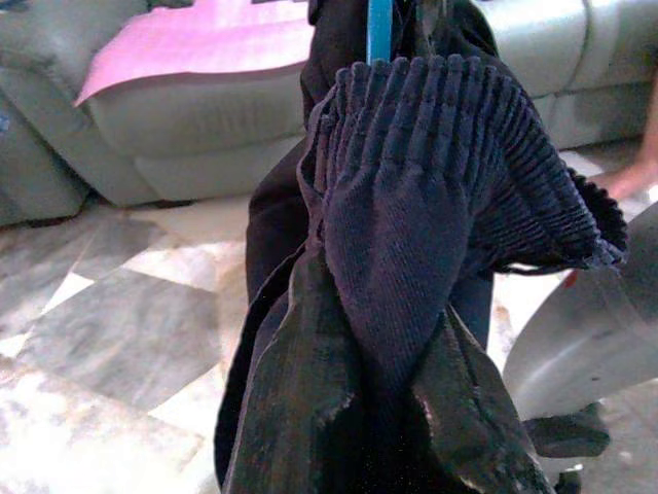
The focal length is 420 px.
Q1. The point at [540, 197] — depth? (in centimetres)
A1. 9.6

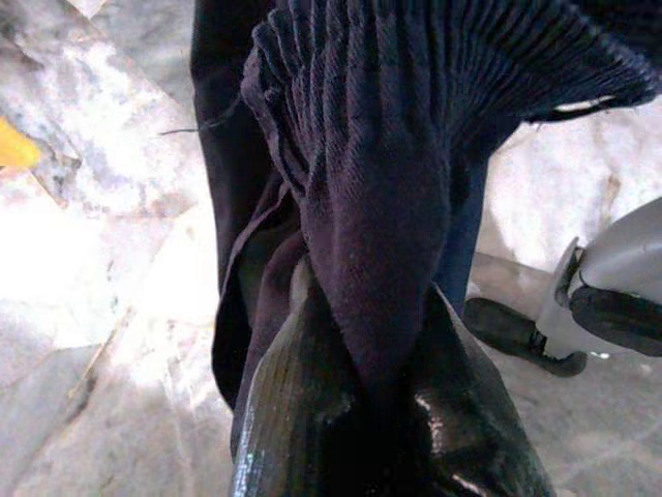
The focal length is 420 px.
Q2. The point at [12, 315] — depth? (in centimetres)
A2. 72.1

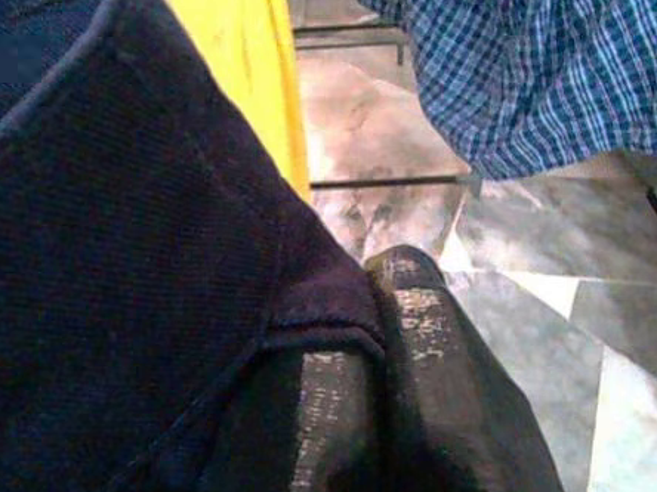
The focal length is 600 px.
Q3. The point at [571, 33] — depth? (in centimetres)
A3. 62.4

